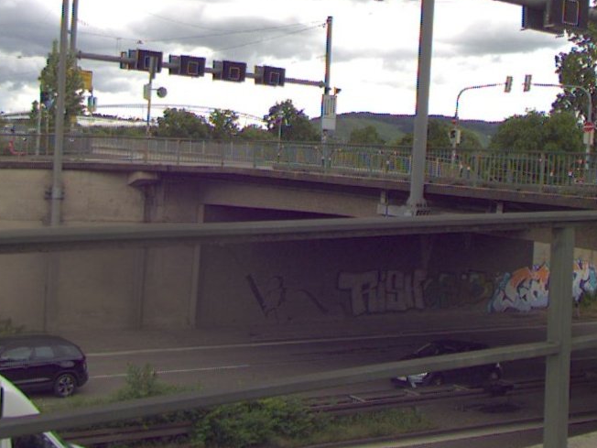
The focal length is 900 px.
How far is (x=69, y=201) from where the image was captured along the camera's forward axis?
115ft

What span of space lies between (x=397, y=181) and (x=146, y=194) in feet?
46.5

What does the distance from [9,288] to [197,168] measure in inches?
361

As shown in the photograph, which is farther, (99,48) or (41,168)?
(99,48)

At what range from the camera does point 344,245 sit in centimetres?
4340

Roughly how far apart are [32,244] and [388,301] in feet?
61.1

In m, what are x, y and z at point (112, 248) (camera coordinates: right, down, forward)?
(-7.62, 0.96, 36.36)

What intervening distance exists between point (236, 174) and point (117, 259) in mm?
5975

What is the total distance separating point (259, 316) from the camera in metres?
40.6

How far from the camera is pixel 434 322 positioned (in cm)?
4324

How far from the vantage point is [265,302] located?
40859 mm

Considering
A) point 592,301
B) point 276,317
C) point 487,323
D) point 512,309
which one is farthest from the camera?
point 592,301

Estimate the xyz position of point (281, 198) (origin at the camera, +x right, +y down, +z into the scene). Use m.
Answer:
(-0.69, -0.91, 33.47)

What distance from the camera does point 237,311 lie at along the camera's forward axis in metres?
39.8

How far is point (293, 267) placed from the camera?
1638 inches

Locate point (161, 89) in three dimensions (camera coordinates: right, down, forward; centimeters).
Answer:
(-561, -528, 3617)

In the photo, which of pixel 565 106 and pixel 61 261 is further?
pixel 565 106

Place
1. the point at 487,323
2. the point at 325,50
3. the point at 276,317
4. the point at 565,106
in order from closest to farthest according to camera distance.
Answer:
the point at 276,317
the point at 487,323
the point at 325,50
the point at 565,106

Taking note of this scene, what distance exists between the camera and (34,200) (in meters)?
34.3

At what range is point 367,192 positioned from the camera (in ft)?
97.6

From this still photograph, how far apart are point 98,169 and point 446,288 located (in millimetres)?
20331

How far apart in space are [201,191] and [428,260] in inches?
558

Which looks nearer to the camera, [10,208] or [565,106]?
[10,208]
